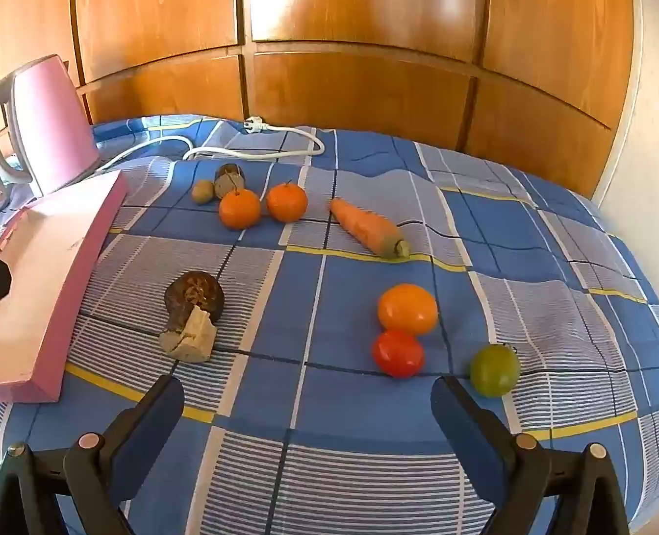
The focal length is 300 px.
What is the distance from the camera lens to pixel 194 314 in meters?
0.159

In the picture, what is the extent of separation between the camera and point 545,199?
1.279 ft

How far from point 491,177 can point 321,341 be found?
0.389 metres

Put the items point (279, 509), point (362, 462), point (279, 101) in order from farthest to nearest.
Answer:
point (279, 101)
point (362, 462)
point (279, 509)

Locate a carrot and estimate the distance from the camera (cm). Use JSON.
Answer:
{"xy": [370, 229], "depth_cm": 25.0}

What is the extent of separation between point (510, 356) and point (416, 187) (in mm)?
231

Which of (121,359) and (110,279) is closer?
(121,359)

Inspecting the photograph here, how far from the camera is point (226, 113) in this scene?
473 mm

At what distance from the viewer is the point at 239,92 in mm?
447

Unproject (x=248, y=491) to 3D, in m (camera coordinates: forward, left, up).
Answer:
(0.113, 0.037, -0.108)

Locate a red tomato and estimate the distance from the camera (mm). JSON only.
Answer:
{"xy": [398, 353], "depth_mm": 162}

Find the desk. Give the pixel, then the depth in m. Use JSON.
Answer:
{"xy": [363, 484], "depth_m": 0.120}

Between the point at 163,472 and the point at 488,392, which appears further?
the point at 488,392

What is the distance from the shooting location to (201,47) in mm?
382

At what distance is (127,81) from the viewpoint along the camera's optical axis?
405mm

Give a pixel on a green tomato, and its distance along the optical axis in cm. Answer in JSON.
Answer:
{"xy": [495, 369], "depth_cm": 15.0}

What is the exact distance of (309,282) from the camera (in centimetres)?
22.6

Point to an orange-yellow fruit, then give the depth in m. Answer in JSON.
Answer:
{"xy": [408, 308], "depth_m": 0.181}

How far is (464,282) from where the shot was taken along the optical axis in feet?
0.776

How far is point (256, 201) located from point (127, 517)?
0.263 meters

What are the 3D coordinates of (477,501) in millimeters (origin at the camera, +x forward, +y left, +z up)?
(109, -82, -121)

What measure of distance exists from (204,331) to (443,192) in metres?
0.316
